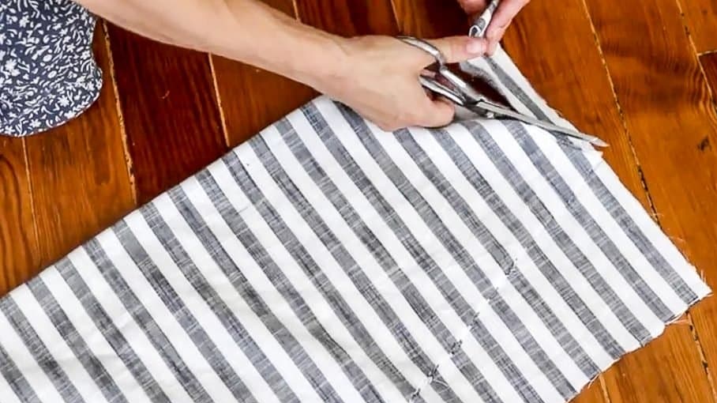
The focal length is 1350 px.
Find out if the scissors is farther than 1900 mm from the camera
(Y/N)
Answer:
N
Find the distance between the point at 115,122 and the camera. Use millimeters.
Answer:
1199
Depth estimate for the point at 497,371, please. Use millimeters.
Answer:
1113
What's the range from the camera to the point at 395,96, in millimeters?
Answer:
1094
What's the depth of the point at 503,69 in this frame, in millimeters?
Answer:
1200
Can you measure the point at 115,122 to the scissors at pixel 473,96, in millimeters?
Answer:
319
